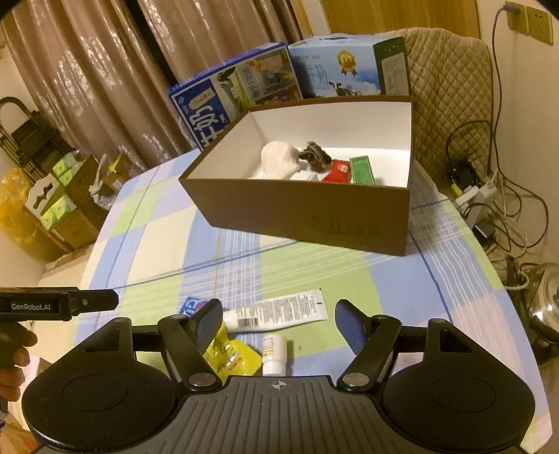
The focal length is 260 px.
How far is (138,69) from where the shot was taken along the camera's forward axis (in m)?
1.15

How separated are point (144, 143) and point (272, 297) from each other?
1.76m

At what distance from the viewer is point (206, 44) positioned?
1.14 m

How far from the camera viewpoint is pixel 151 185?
693 millimetres

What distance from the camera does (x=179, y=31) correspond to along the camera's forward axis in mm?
1044

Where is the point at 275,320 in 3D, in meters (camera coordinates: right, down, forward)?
(-0.004, 0.096, 0.312)

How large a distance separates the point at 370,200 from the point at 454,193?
633mm

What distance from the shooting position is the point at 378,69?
38.3cm

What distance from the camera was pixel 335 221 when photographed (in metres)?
0.32

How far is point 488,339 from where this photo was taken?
0.21 meters

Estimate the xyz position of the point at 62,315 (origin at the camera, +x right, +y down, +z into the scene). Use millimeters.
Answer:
(-151, 52, 131)

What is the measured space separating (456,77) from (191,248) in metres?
0.83

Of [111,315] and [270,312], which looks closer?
[270,312]

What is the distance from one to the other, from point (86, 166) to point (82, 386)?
1596mm

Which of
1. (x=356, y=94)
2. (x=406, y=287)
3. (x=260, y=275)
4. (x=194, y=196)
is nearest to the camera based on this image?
(x=406, y=287)

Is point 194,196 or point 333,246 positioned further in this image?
point 194,196

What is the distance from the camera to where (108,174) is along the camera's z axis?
3.548 ft

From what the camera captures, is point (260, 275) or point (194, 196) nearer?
point (260, 275)

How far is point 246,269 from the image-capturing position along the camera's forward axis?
393 millimetres

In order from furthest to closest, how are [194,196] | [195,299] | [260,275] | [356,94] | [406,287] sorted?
[356,94] > [194,196] > [260,275] > [195,299] > [406,287]

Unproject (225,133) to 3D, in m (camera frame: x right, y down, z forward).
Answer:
(-0.102, -0.211, 0.471)

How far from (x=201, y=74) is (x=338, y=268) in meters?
0.47

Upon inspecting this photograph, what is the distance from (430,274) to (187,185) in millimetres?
378
